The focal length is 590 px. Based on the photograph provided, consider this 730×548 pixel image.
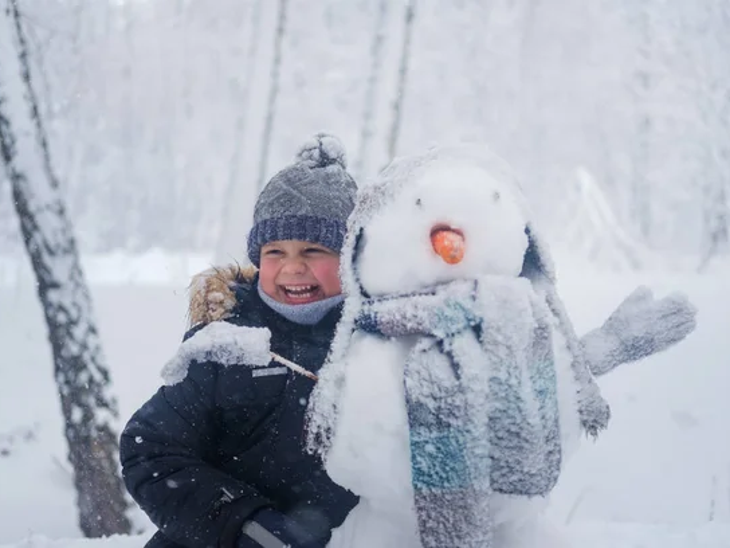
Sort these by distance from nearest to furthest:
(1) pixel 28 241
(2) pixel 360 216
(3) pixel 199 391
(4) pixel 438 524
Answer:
(4) pixel 438 524, (2) pixel 360 216, (3) pixel 199 391, (1) pixel 28 241

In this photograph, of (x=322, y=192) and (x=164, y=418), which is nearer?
(x=164, y=418)

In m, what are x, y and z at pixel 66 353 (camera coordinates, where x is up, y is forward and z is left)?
(-0.55, 4.08, 2.06)

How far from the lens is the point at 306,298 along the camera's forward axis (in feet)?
5.71

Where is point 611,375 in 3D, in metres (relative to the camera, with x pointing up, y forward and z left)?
(-1.21, 7.04, -2.94)

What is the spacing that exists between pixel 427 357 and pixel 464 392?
3.8 inches

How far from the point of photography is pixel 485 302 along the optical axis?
1.13m

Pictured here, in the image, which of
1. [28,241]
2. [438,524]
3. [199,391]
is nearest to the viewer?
[438,524]

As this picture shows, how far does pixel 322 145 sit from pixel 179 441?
1006mm

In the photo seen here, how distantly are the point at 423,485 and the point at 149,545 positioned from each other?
983mm

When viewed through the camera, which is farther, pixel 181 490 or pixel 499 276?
pixel 181 490

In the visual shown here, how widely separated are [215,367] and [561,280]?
10.1 metres

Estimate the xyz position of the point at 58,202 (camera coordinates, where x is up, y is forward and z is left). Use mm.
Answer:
(497, 4083, 2119)

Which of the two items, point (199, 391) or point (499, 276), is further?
point (199, 391)

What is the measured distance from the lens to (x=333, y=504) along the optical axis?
1605 mm

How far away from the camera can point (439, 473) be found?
3.52 feet

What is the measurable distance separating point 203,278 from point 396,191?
0.92m

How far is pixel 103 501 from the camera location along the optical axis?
4.16 meters

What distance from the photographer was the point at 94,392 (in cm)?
413

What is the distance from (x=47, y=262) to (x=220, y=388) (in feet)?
9.91

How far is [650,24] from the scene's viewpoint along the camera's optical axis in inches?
508

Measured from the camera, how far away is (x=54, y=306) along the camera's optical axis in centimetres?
406

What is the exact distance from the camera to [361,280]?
1.29m
